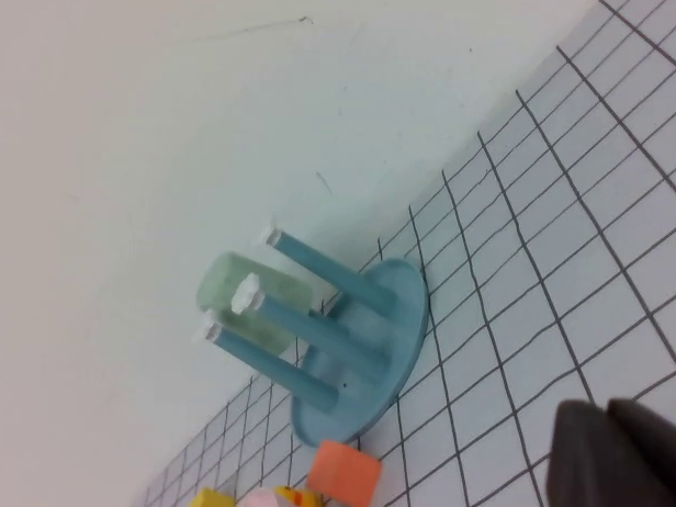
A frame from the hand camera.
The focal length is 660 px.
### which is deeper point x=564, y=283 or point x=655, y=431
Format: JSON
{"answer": "point x=564, y=283"}

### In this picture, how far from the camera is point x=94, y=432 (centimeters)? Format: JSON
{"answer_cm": 70.7}

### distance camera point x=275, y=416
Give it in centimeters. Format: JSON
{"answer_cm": 58.0}

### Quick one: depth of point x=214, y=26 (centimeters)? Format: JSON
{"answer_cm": 49.9}

